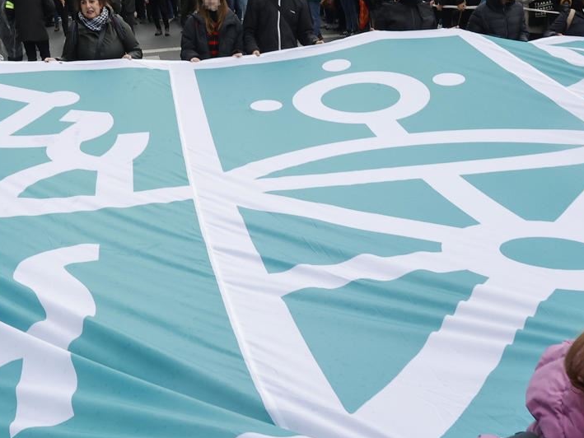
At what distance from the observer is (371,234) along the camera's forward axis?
3.25 meters

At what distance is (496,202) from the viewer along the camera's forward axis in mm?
3490

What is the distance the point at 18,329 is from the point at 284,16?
502 cm

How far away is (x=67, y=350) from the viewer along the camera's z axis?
8.26 feet

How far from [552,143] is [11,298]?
2986 millimetres

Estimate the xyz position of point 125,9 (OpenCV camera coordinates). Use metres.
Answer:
(-3.45, -4.30, 14.67)

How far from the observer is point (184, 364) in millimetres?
2418

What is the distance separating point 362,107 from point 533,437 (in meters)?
3.56

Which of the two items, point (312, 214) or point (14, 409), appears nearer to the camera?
point (14, 409)

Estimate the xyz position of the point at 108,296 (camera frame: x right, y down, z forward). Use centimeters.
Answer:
(-74, 31, 282)

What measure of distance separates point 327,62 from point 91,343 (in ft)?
11.2

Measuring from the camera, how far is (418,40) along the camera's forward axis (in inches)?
220

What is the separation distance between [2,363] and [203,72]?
3.32m

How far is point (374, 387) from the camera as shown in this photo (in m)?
2.35

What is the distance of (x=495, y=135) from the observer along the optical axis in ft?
13.8

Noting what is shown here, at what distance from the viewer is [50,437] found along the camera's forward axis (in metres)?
2.20

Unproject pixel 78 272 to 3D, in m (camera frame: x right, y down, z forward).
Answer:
(-0.91, 0.23, 3.01)

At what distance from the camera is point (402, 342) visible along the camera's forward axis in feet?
8.48

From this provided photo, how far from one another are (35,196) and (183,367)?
69.1 inches

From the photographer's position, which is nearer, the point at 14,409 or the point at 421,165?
the point at 14,409
